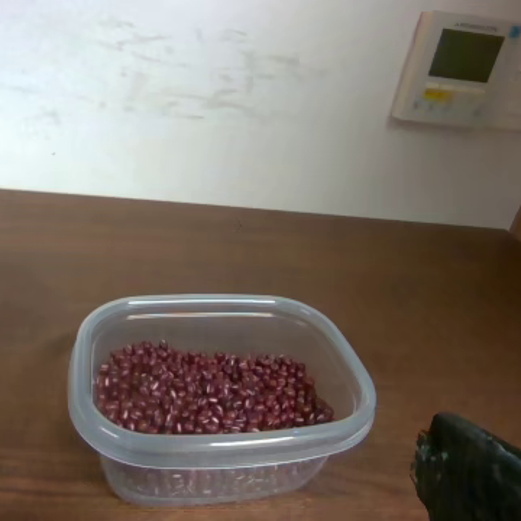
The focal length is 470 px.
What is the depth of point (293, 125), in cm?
59.5
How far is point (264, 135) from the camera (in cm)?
59.8
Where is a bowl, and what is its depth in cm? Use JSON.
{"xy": [167, 469], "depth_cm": 21.2}
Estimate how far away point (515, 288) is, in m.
0.543
